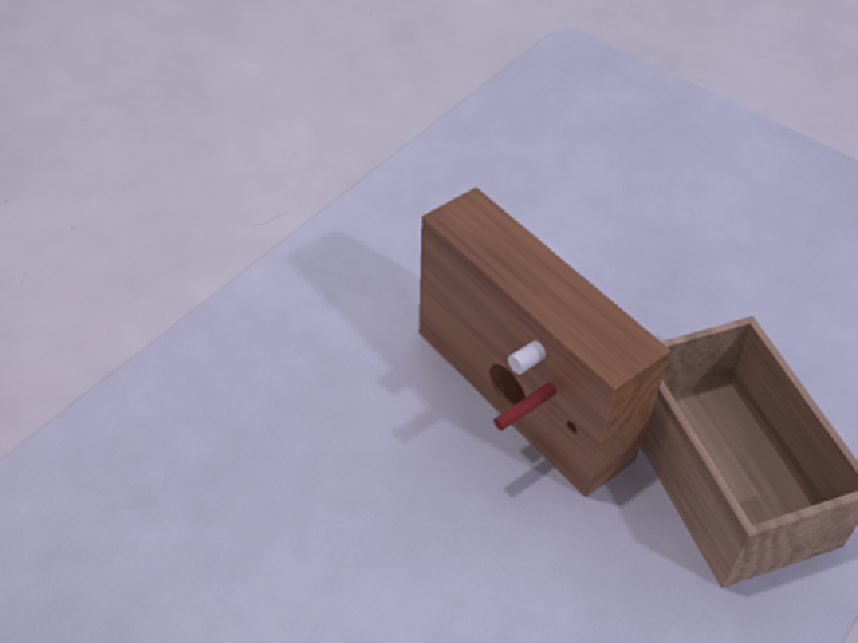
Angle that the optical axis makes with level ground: 50°
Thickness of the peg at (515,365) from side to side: 0.3 inches
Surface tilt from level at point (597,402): 90°
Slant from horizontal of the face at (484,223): 0°
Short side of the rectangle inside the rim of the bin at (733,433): 1.7 inches
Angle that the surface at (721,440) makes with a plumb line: 90°
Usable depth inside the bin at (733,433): 1.3 inches
